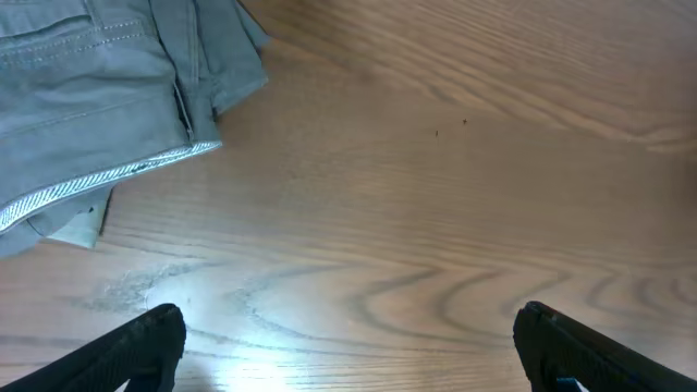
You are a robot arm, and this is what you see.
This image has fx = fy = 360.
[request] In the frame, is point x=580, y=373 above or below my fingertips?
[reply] In the frame, point x=580, y=373 is below the fingertips.
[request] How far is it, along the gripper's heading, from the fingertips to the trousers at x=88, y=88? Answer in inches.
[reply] Something like 6.2 inches.
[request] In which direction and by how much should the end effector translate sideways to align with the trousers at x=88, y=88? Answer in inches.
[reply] 6.5 inches left to line up with the trousers at x=88, y=88.
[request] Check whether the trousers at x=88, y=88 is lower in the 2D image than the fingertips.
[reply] No.
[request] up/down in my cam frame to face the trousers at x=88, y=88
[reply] Looks like up.
